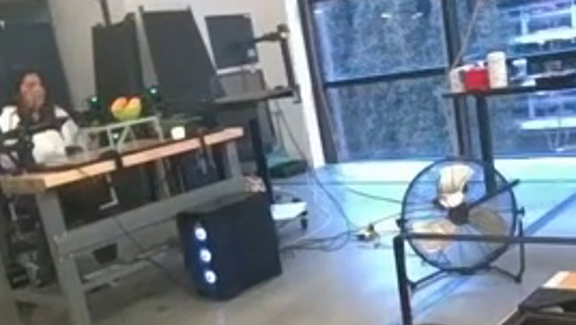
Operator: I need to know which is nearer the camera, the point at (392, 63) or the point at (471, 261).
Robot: point at (471, 261)
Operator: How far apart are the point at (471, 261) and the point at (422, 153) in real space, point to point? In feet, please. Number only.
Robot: 6.9
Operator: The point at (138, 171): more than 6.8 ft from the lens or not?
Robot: yes
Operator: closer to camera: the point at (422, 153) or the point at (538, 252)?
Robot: point at (538, 252)
